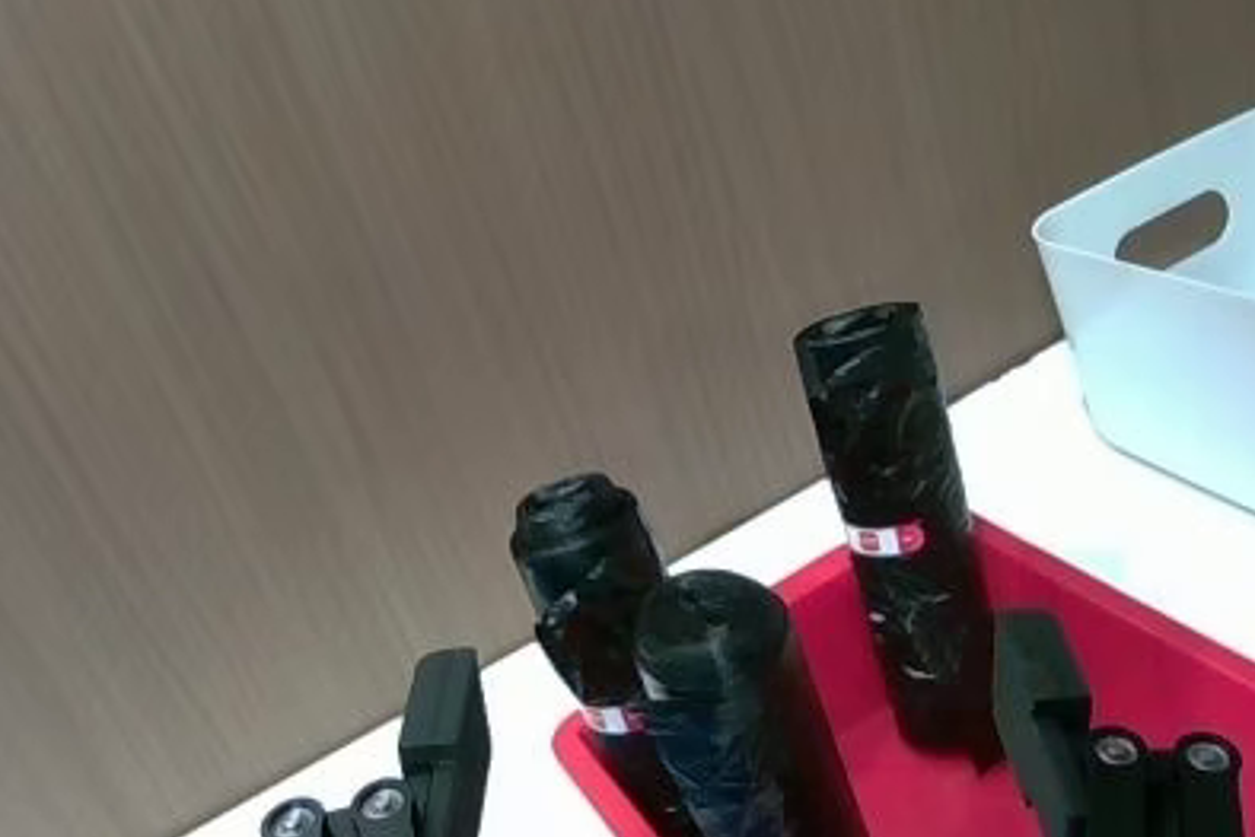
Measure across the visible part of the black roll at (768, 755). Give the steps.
True span: about 4.1 cm
Opposite edges: (680, 788), (829, 734)
Apparent span = sqrt((829 - 680)^2 + (788 - 734)^2) = 158 px
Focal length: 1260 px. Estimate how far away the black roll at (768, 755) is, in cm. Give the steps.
Distance from the camera = focal length * true span / apparent span = 1260 * 4.1 / 158 = 32.7 cm
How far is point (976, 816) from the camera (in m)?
0.432
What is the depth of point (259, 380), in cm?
53.7
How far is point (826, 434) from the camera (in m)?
0.432
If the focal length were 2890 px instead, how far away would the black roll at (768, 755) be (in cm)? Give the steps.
Distance from the camera = focal length * true span / apparent span = 2890 * 4.1 / 158 = 75.0 cm
